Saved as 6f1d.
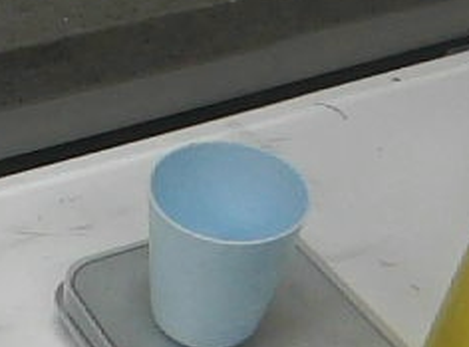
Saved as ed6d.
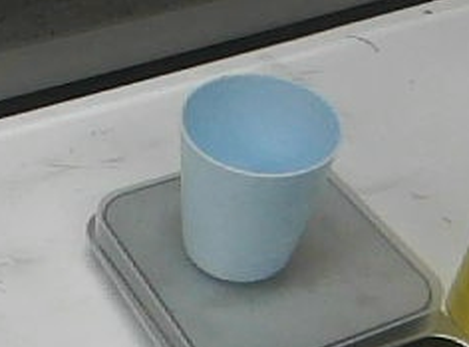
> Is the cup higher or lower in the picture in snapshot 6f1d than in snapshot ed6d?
Lower
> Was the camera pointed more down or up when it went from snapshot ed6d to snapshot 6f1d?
Up
